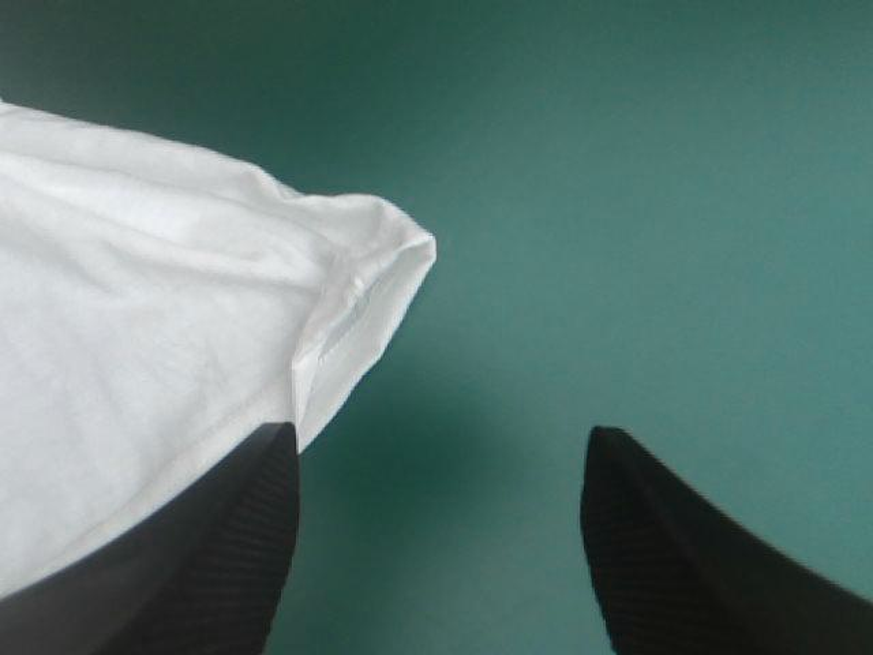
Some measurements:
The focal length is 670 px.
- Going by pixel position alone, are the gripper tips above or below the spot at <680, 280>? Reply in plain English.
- In the camera image, the gripper tips are below the spot at <680, 280>.
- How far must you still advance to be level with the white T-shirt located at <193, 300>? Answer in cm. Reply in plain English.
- The gripper's remaining advance to be level with the white T-shirt located at <193, 300> is 9.4 cm.
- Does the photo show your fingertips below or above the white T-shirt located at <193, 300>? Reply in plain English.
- In the photo, the fingertips are below the white T-shirt located at <193, 300>.
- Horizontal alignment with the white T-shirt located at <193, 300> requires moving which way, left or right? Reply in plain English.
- With the gripper as reference, the white T-shirt located at <193, 300> sits to the left.
